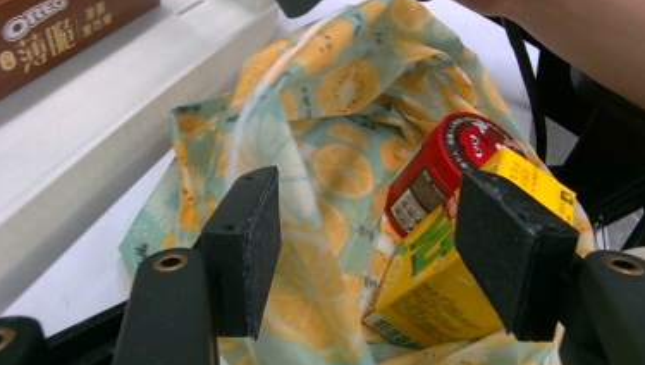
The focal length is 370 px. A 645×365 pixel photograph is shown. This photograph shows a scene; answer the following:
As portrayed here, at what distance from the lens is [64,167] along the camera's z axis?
0.174 metres

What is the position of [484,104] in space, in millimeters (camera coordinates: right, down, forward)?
(123, -59, 281)

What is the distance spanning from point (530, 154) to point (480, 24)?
0.288 m

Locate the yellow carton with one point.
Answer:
(448, 276)

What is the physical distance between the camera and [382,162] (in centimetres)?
29.1

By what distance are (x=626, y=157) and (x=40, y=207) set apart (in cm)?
50.9

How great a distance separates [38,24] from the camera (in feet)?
0.713

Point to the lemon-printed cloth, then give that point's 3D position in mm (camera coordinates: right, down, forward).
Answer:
(329,157), at (5, -18, 277)

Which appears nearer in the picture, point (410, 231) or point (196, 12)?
point (410, 231)

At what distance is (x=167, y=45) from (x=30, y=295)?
7.61 inches

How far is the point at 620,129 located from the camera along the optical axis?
376 mm

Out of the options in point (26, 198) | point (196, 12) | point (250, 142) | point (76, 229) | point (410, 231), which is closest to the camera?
point (250, 142)

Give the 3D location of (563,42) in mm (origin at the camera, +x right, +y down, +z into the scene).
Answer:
(201, -117, 307)

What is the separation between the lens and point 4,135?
213 millimetres

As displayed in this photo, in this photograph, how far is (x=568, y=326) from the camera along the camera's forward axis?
6.9 centimetres

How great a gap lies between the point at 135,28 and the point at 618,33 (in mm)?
375

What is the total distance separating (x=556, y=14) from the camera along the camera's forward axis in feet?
0.943

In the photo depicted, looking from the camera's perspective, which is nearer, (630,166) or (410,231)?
(410,231)

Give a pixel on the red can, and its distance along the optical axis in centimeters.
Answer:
(448, 169), 20.7 centimeters

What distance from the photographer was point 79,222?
20.0 centimetres
